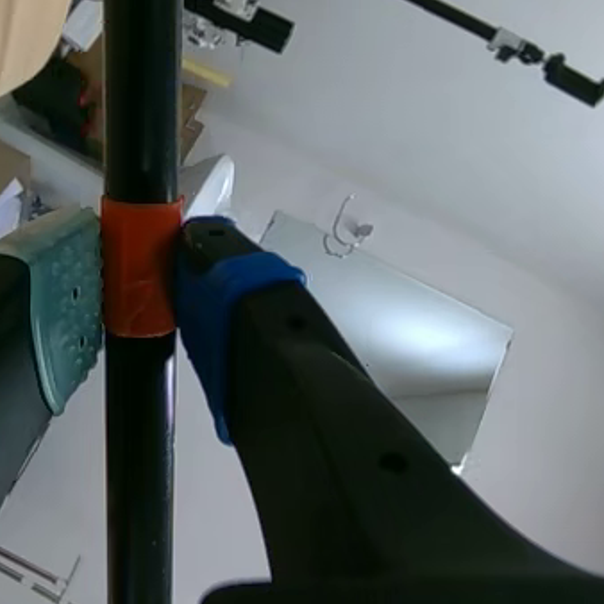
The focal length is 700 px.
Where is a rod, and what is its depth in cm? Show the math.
Pixel: (143, 29)
Opposite edges: (100, 222), (177, 223)
Apparent span = √((177 - 100)² + (223 - 222)²) = 77 px
Actual span ≈ 1.2 cm
Depth = focal length × actual span / apparent span = 700 × 1.2 / 77 = 10.9 cm
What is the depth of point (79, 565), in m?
2.065
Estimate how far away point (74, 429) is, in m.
2.208
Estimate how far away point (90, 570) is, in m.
2.062
